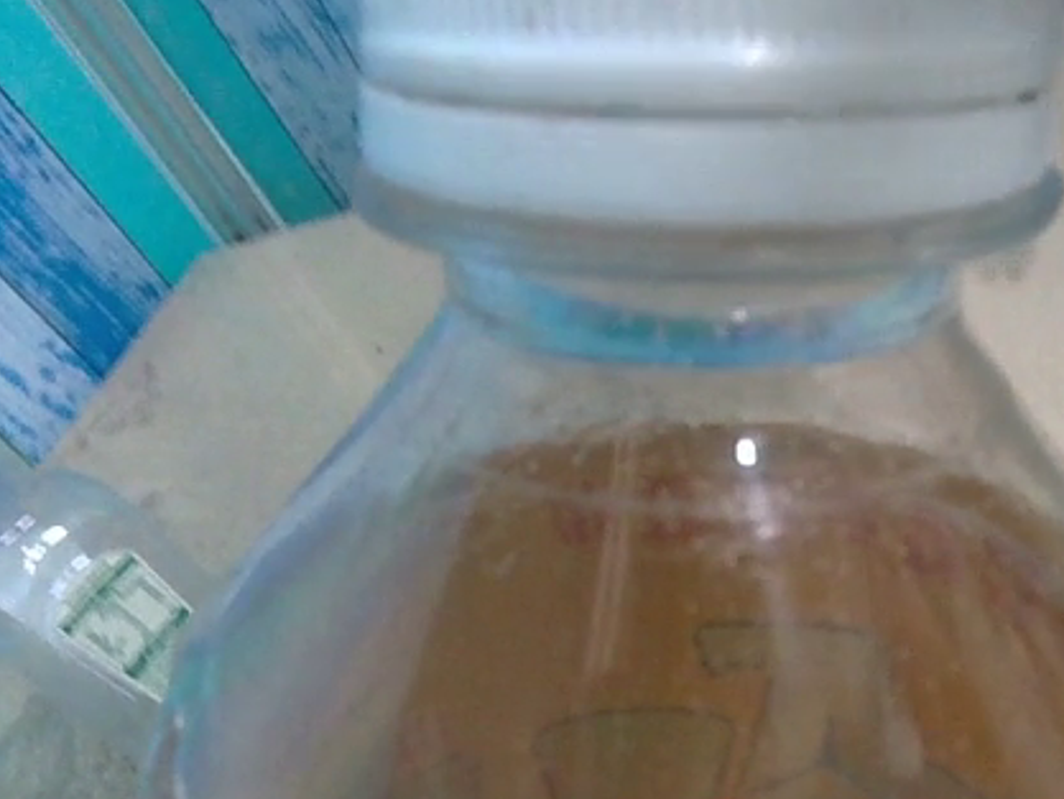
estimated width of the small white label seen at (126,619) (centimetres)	3.6
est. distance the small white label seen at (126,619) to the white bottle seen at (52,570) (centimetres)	2.6
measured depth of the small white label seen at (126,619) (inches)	12.2
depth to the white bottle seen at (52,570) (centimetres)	29.4
